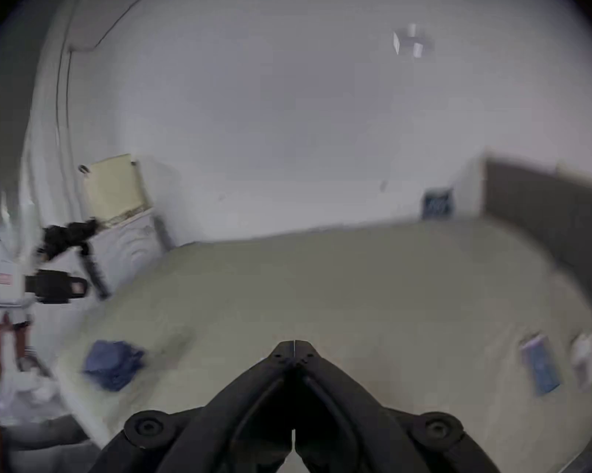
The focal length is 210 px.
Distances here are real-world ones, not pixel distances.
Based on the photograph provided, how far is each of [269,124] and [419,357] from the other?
1210mm

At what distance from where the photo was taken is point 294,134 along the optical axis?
1.059 metres

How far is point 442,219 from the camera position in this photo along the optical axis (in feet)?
3.400

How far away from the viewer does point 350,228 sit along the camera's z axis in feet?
3.804

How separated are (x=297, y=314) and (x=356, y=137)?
0.918 m

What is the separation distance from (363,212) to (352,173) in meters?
0.223

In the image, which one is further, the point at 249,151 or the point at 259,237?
the point at 259,237

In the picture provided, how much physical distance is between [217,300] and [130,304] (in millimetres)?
485

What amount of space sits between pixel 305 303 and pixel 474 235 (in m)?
0.985

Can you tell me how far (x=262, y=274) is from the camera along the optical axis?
890 mm

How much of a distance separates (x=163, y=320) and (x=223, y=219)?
2.585ft

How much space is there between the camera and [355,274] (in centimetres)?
76.8

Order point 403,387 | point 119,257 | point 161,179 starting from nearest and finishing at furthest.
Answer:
point 403,387
point 119,257
point 161,179

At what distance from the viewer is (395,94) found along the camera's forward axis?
88.3 centimetres

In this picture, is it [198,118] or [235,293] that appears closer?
[235,293]

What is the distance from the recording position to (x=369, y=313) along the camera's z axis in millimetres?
541

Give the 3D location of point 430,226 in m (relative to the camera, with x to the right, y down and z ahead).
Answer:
(0.775, -0.067, 1.056)

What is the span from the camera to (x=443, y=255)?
0.761 meters

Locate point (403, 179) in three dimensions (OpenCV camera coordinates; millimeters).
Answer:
(583, -318, 1022)

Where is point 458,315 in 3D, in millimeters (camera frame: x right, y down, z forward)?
(446, 207, 432)

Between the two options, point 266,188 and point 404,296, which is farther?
point 266,188

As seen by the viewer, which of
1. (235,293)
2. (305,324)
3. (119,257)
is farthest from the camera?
(119,257)

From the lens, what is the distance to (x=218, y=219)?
1.295 metres
